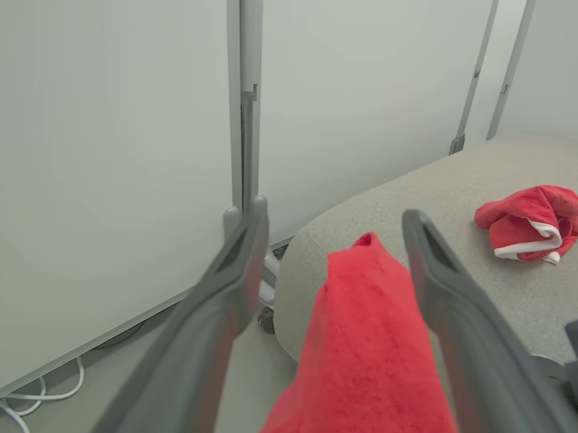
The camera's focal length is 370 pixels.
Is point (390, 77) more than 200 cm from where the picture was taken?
Nope.
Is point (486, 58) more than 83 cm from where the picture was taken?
Yep.
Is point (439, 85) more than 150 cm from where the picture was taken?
Nope.
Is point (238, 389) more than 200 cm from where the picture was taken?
Nope.
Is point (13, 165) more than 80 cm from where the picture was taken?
Nope.
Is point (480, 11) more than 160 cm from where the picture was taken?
Nope.
